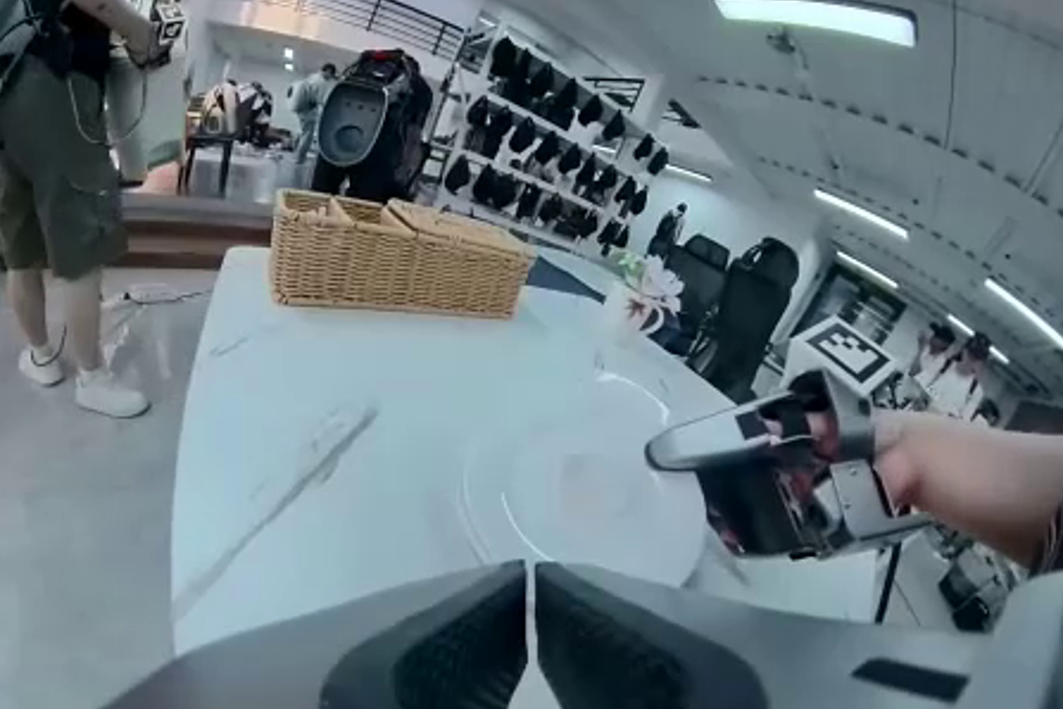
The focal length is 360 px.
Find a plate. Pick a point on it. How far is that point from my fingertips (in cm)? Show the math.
Where the fingertips would meet: pixel (548, 550), depth: about 11.0 cm
Plate: pixel (536, 507), depth: about 21.4 cm
Ahead = object depth - fingertip depth = 21.4 - 11.0 = 10.4 cm
Right of the fingertips: about -0.1 cm
Down from the fingertips: about 2.2 cm
Total distance = sqrt(ahead^2 + right^2 + down^2) = sqrt(10.4^2 + (-0.1)^2 + 2.2^2) = 10.6 cm
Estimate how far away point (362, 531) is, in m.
0.165
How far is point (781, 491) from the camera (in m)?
0.191
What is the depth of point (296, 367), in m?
0.246
